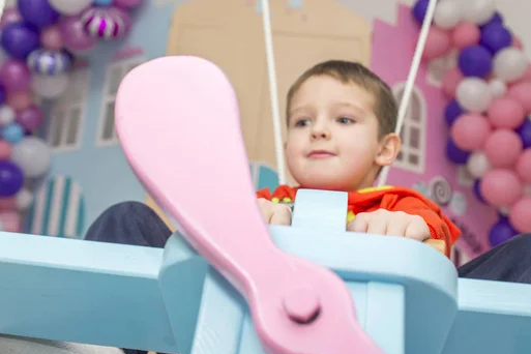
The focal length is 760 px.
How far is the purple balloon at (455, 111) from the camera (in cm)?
155.2
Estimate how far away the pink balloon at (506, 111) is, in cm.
144.3
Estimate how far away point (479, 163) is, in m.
1.488
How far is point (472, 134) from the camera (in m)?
1.470
